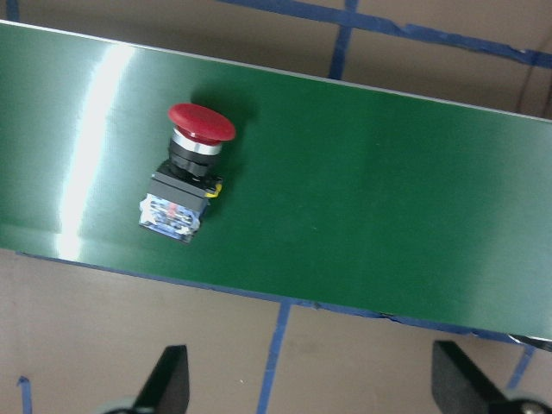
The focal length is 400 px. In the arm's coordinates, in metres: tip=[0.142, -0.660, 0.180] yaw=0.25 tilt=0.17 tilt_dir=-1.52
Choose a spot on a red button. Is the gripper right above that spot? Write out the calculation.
Red button: at (203, 125)
Going straight down, the gripper lands at: (300, 245)
Offset right in the image ≈ -0.054 m
Offset up in the image ≈ 0.083 m
Image right, in the arm's axes = (cos(yaw), sin(yaw)) = (cos(0.25), sin(0.25)) = (0.969, 0.247)
Image up, in the arm's axes = (-sin(yaw), cos(yaw)) = (-0.247, 0.969)
Move = offset right · image right + offset up · image up = -0.054 · (0.969, 0.247) + 0.083 · (-0.247, 0.969) = (-0.073, 0.067) m
New position = tip + move = (0.142, -0.660) + (-0.073, 0.067) = (0.069, -0.593) m
Distance to move = √((-0.073)² + 0.067²) = 0.099 m
Lined up (within 0.02 m)? 0.099 ≥ 0.02, so no
